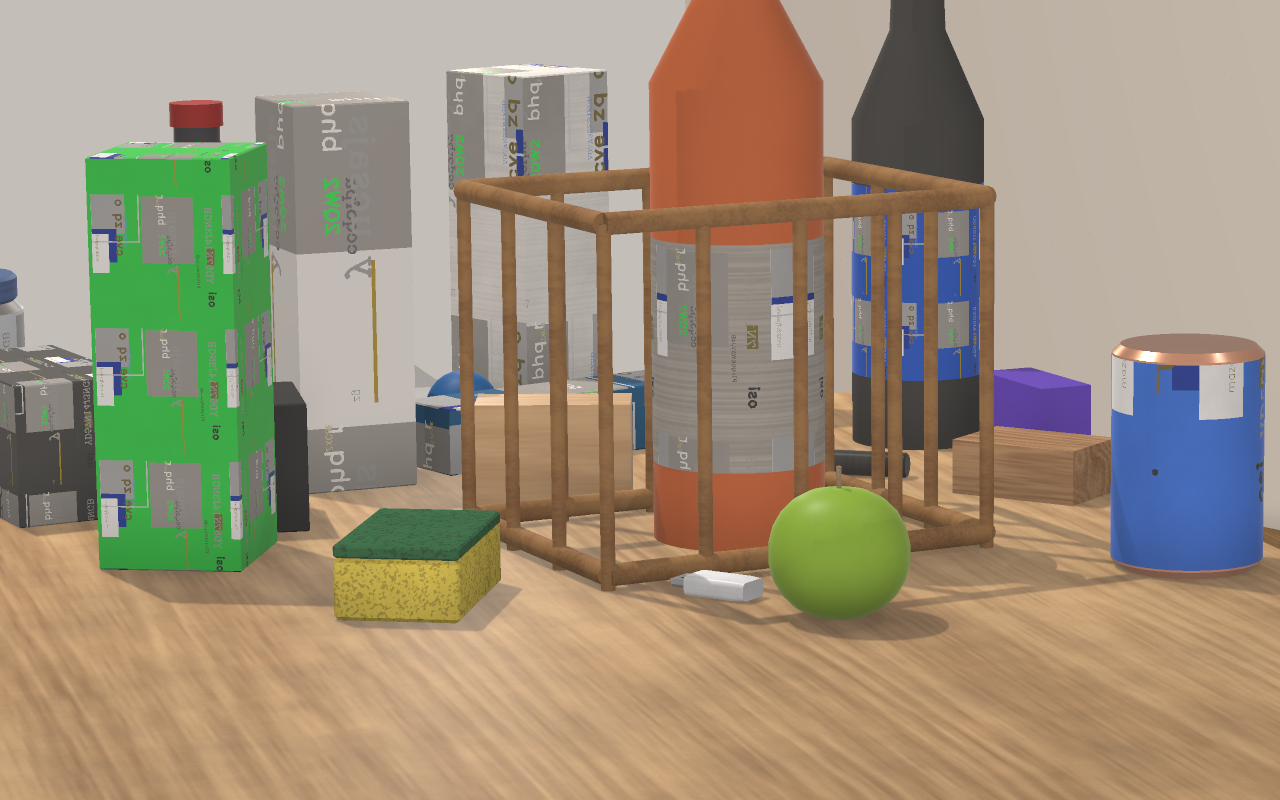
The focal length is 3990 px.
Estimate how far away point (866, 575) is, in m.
1.82
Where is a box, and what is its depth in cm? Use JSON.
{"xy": [46, 437], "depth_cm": 208.3}
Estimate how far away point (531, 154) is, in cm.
229.9
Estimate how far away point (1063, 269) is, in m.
7.17
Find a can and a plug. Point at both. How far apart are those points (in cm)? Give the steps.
Can: at (1187, 455), depth ≈ 190.9 cm
Plug: at (720, 585), depth ≈ 188.7 cm
Offset across the image ≈ 23.2 cm
Depth offset = 190.9 - 188.7 = 2.2 cm
Total distance = √(offset across the image² + depth offset²) = √(23.2² + 2.2²) = 23.3 cm
